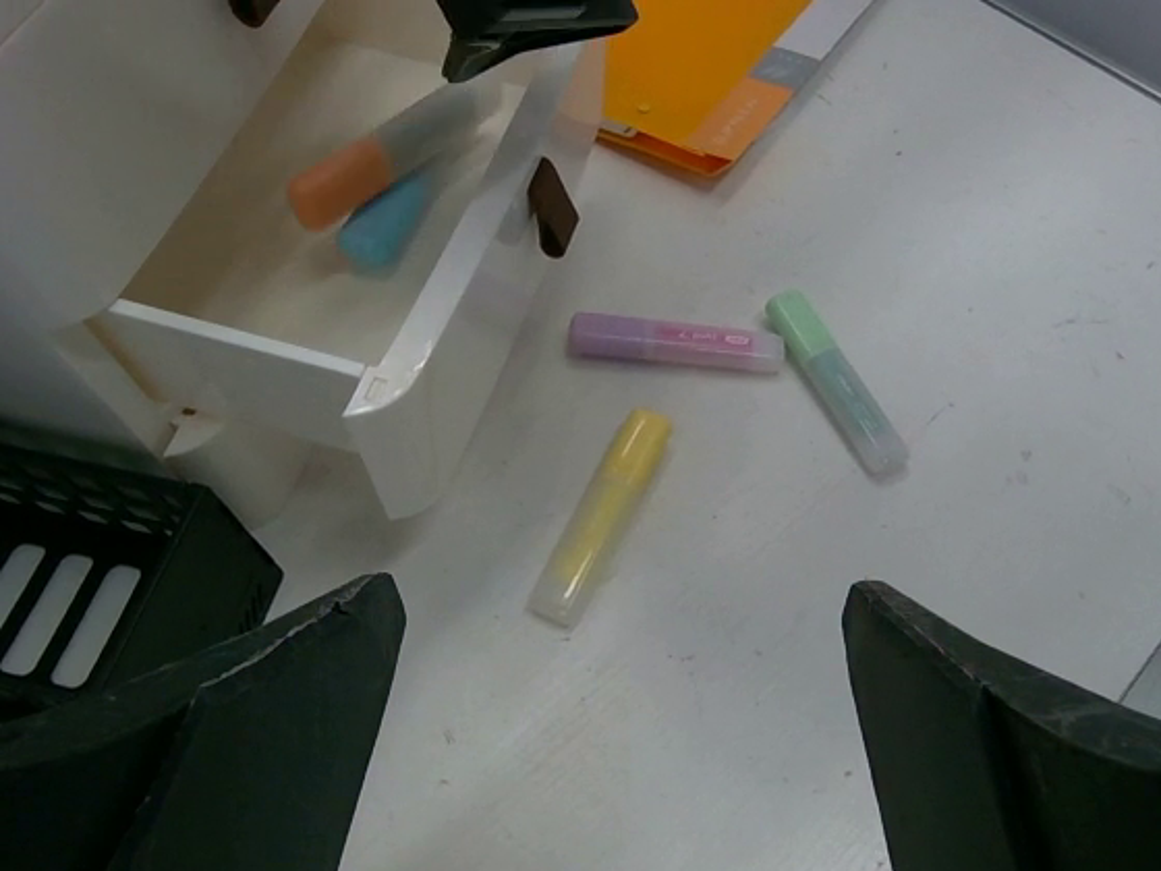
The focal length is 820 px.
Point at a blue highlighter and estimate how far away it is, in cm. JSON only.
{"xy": [376, 237], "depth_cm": 35.4}
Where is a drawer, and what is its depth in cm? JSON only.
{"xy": [343, 378], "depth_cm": 26.0}
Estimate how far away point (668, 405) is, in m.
0.44
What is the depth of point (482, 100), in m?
0.39
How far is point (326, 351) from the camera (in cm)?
33.9
